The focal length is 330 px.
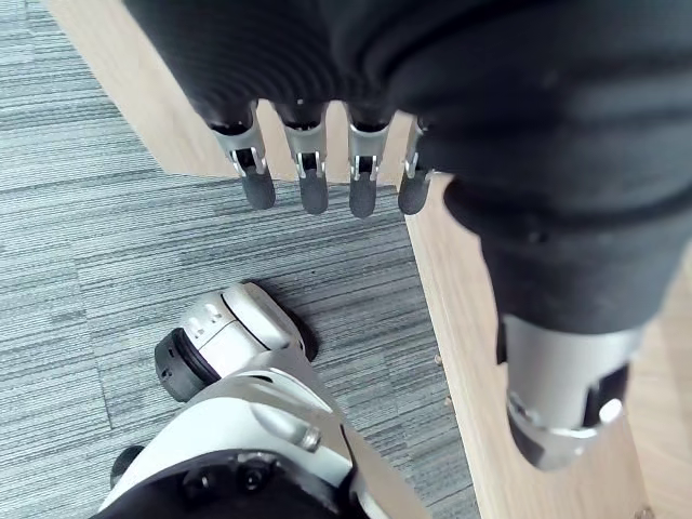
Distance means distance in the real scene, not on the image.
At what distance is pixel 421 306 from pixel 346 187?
285mm

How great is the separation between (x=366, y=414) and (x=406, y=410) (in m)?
0.081

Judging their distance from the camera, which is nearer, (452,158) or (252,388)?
(452,158)

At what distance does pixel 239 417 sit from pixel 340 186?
576 mm

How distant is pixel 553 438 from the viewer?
66 mm

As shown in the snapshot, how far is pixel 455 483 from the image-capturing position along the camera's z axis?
64.8 cm

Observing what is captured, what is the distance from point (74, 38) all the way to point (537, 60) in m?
0.358

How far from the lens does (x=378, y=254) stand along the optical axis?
660mm

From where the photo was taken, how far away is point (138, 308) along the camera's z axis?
1.784ft

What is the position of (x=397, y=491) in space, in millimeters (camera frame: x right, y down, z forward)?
(19, 102, 150)

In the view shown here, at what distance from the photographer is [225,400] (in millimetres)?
126

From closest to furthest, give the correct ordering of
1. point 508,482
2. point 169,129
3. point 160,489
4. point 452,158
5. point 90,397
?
point 452,158
point 160,489
point 169,129
point 90,397
point 508,482

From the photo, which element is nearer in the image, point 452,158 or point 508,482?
point 452,158

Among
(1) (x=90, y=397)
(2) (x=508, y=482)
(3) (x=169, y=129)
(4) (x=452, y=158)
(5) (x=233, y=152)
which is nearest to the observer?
(4) (x=452, y=158)

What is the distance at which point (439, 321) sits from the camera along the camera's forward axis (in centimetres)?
64.5

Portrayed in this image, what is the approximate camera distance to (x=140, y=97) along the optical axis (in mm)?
334

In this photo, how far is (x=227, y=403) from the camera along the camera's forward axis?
0.404 ft

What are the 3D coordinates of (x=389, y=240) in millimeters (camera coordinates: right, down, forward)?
(69, -57, 669)

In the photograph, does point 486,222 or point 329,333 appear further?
point 329,333

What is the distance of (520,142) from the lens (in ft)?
0.146

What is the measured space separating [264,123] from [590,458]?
835mm

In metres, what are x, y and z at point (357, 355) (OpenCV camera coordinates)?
(0.003, 0.166, 0.627)

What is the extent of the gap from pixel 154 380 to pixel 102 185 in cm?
33.5
